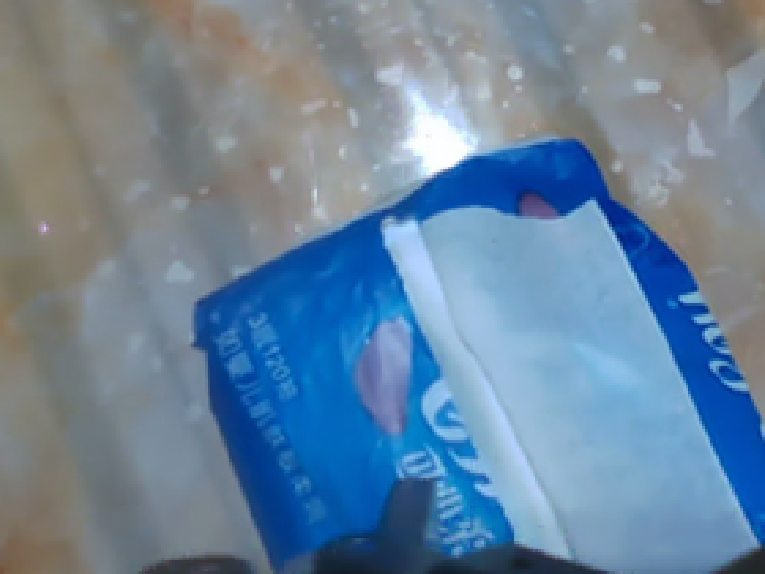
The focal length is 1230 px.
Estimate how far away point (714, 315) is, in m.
0.300
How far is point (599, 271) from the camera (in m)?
0.250
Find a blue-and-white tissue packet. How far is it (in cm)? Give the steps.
Position in the image: (474, 348)
Opposite edges: (260, 530), (705, 307)
Size in the image = √((705 − 260)² + (530 − 307)²) = 498 px
Actual size ≈ 10.5 cm
Distance from the camera = focal length × actual size ÷ size in the image = 1230 × 10.5 ÷ 498 = 25.9 cm
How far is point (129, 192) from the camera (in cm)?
29.9
